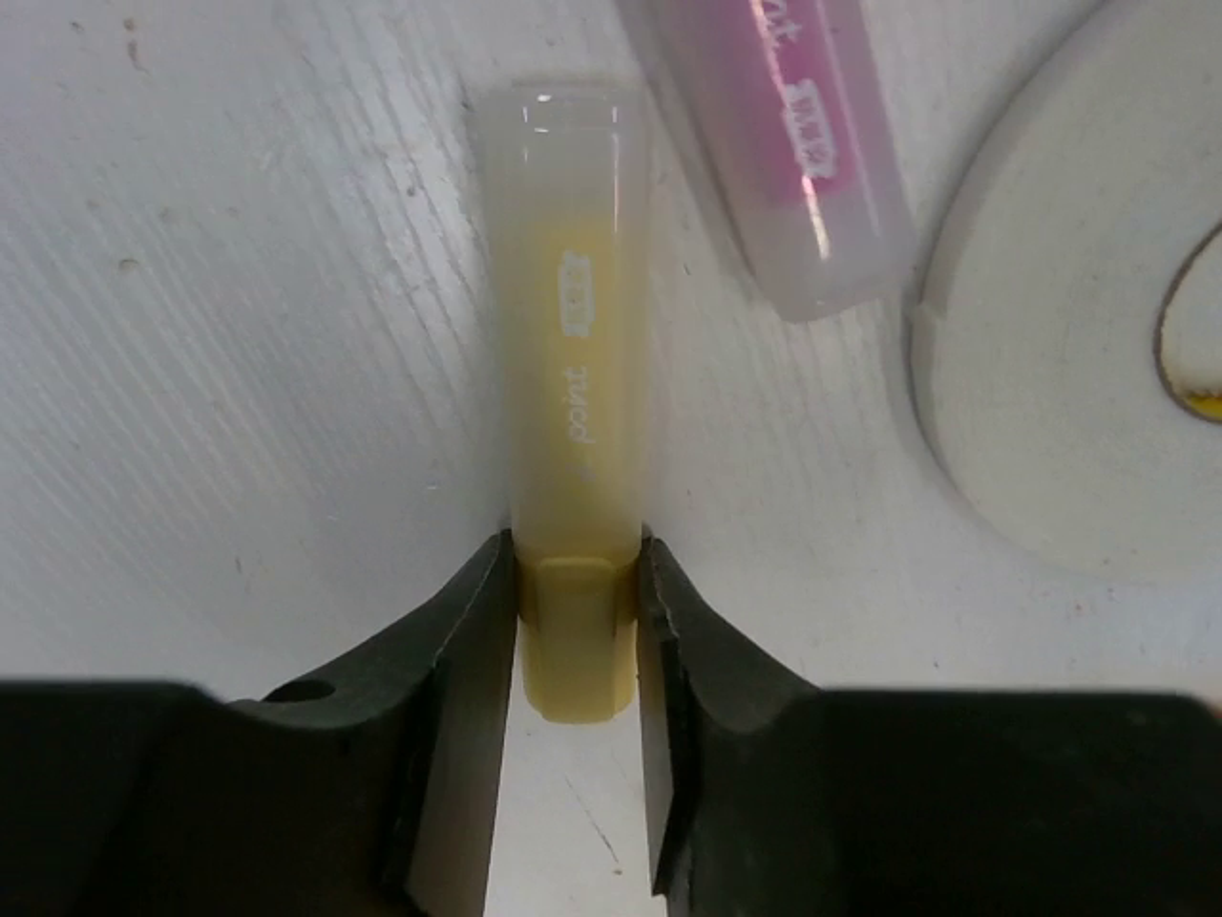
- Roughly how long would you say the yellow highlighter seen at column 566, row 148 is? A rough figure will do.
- About 113mm
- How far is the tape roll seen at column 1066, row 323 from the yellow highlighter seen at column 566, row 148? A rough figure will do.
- About 82mm
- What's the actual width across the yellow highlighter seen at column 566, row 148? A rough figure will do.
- About 23mm
